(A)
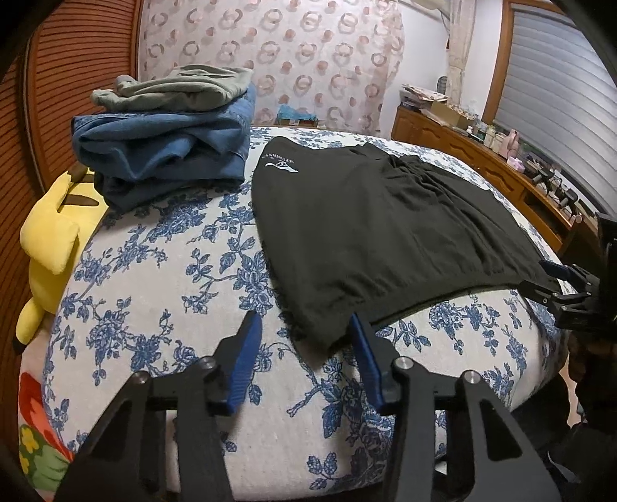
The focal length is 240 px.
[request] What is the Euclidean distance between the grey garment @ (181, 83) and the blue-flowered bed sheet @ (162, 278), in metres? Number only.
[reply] 0.166
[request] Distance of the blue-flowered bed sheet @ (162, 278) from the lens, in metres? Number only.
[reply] 0.135
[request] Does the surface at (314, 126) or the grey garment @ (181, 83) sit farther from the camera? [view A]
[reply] surface at (314, 126)
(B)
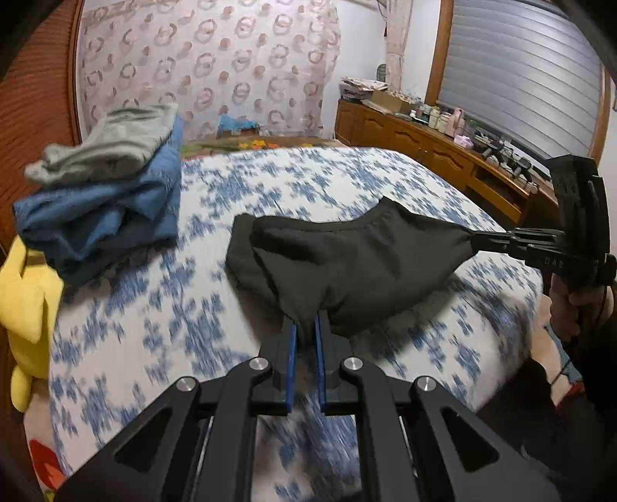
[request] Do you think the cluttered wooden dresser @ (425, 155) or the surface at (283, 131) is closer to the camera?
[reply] cluttered wooden dresser @ (425, 155)
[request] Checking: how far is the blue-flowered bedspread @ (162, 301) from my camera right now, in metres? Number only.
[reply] 0.165
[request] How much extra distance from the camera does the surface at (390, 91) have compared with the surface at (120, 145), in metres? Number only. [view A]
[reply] 1.614
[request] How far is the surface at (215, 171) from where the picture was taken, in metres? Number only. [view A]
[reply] 0.195
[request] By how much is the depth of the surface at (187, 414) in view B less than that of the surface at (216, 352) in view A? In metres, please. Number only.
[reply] 0.032
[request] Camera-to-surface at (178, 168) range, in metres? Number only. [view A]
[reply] 0.174
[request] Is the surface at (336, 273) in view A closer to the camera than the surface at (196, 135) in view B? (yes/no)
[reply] yes
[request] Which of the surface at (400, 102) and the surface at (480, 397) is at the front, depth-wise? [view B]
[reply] surface at (480, 397)
